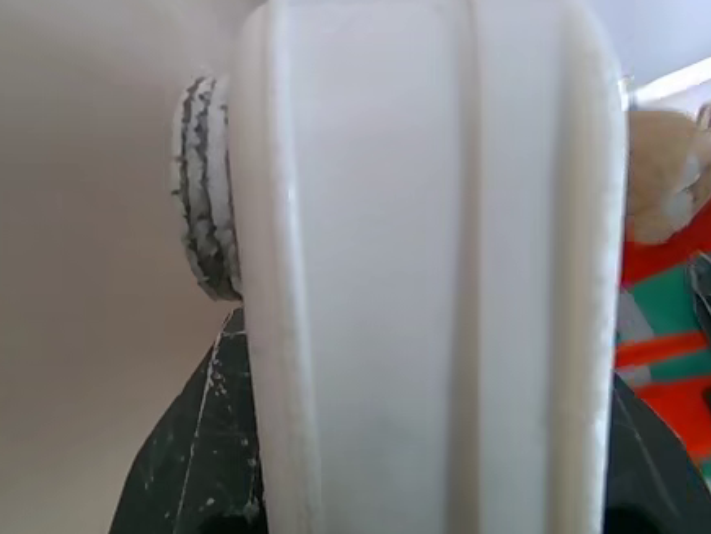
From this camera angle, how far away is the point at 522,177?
0.190 feet

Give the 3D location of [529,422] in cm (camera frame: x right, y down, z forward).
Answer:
(1.5, 1.4, 5.8)

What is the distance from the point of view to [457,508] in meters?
0.058

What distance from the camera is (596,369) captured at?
0.193ft

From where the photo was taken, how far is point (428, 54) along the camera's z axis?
59 mm

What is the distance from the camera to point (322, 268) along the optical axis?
5.7 cm

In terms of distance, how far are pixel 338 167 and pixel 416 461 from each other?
0.027 m

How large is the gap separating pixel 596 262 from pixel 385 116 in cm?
2.3

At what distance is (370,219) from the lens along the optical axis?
0.190ft

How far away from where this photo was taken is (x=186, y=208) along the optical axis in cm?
6.6

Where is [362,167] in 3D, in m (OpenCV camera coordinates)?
(0.001, -0.009, 0.058)

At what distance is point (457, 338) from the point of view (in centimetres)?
5.8

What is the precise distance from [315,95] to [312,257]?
0.015 m

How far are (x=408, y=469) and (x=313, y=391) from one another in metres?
0.011

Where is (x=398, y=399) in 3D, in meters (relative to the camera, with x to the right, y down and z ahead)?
(0.004, 0.012, 0.057)

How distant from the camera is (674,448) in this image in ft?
0.230

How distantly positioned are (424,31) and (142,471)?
1.98 inches
